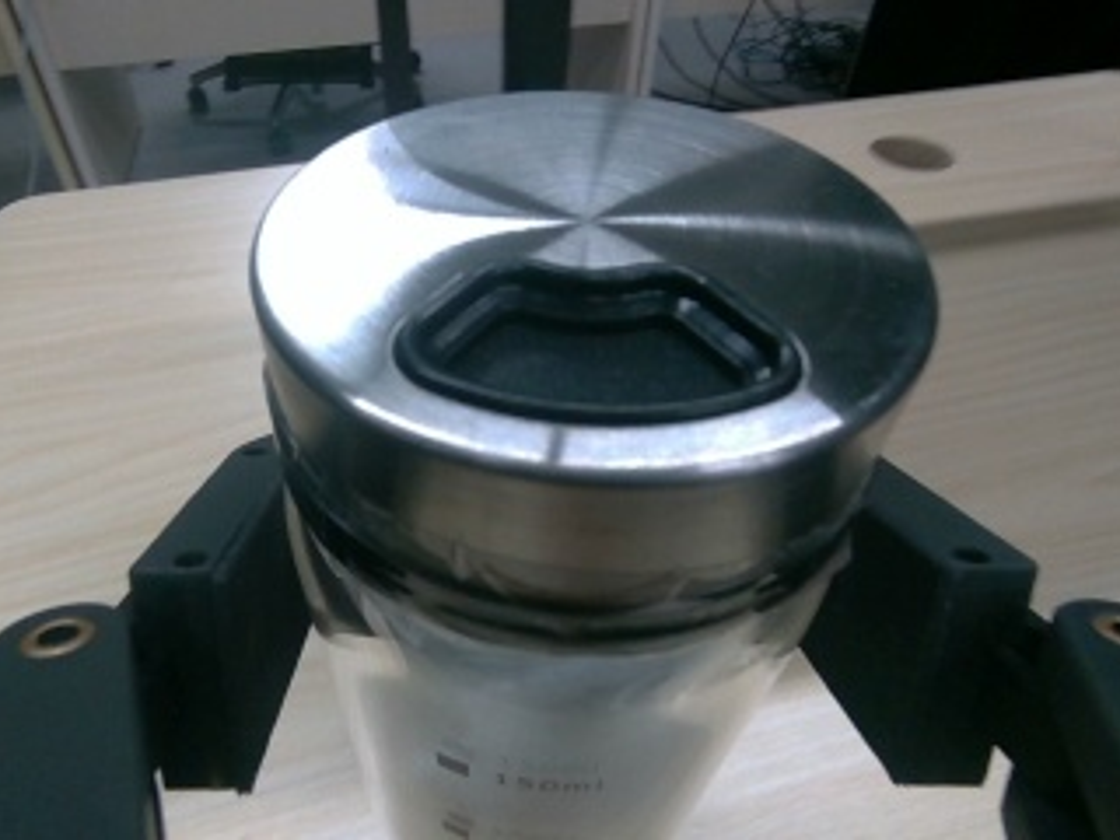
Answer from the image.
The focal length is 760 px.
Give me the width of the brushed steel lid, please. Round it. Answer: ~2 inches.
